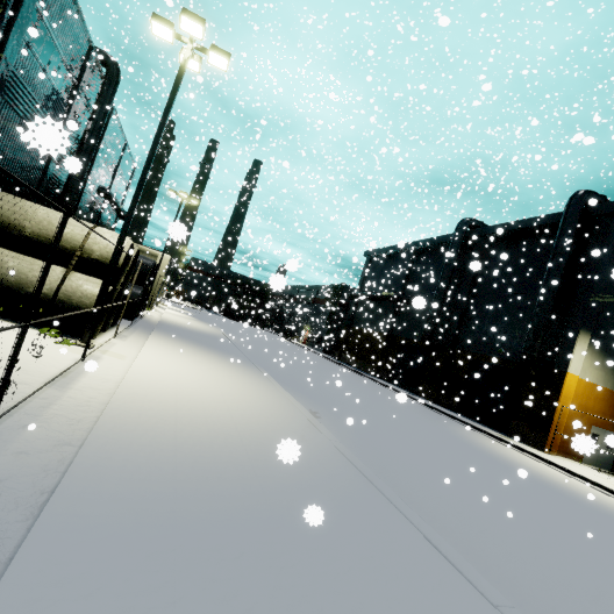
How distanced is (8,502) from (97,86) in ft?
101

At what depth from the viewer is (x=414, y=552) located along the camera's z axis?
506 cm

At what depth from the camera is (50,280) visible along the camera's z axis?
1104 cm

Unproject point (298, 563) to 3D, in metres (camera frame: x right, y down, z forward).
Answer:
(-0.10, 2.72, 3.94)

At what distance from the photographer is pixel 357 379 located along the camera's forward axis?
109 feet

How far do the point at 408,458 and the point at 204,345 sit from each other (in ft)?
38.0

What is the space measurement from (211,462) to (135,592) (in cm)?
279

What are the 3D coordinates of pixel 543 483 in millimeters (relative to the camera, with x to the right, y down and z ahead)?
(8991, 6751, 14645)

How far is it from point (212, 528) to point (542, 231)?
3146 cm

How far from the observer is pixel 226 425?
7.63 metres

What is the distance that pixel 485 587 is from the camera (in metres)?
4.76

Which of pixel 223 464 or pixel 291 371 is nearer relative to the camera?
pixel 223 464

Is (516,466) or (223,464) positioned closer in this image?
(223,464)

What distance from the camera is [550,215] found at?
1066 inches

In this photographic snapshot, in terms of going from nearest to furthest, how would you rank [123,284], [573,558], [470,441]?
[573,558] < [123,284] < [470,441]

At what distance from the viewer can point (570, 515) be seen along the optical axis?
1108 cm

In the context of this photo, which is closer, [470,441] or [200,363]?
[200,363]

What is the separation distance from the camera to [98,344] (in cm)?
1170

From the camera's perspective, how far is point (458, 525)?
7.37 m

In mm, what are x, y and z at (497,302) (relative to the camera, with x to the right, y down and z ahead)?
(14828, -280, 29943)

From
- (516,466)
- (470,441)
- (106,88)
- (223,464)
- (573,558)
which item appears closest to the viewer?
(223,464)

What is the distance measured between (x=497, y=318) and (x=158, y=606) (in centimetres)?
3099

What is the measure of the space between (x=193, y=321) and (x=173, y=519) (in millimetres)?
30309
